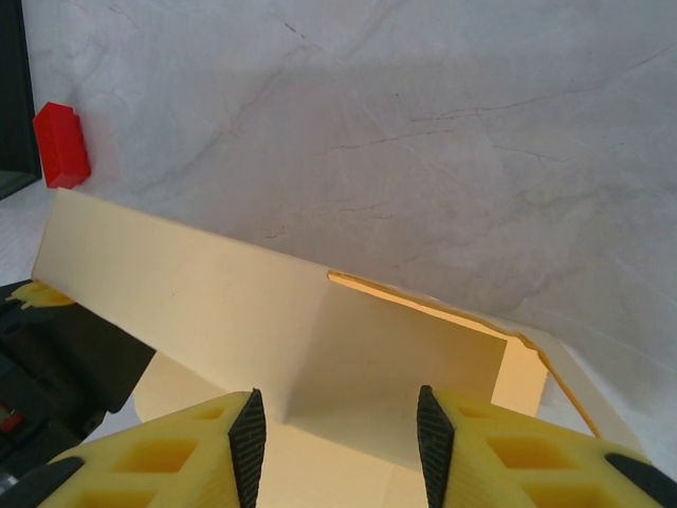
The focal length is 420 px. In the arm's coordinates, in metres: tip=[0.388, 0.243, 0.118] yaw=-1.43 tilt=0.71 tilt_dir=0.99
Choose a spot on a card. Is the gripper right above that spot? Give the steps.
Card: at (212, 307)
Where the gripper would land: (366, 395)
Error right in the image ≈ -0.049 m
Error up in the image ≈ 0.019 m
Image right, in the arm's axes = (cos(yaw), sin(yaw)) = (cos(-1.43), sin(-1.43)) = (0.140, -0.990)
Image up, in the arm's axes = (-sin(yaw), cos(yaw)) = (0.990, 0.140)
Move = error right × image right + error up × image up = -0.049 × (0.140, -0.990) + 0.019 × (0.990, 0.140) = (0.012, 0.051) m
New position = tip + move = (0.388, 0.243) + (0.012, 0.051) = (0.400, 0.294) m
Length of the move = √(0.012² + 0.051²) = 0.052 m
Lined up (within 0.02 m)? 0.052 ≥ 0.02, so no
